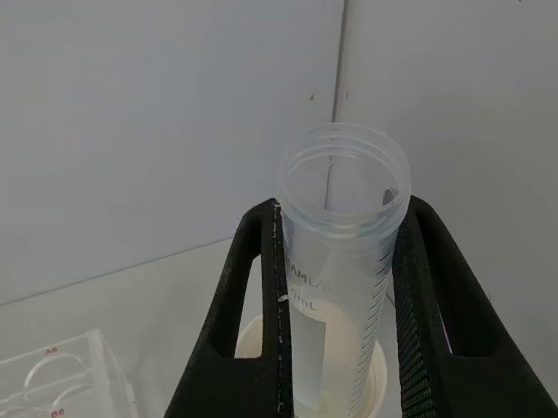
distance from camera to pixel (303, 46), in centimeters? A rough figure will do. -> 31 centimeters
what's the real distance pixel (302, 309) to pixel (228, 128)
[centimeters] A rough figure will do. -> 19 centimeters
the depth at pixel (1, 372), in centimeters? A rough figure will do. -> 26 centimeters
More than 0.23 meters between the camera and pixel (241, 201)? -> Yes
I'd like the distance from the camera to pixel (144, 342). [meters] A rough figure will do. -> 0.34 meters
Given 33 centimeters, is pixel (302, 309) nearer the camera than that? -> Yes
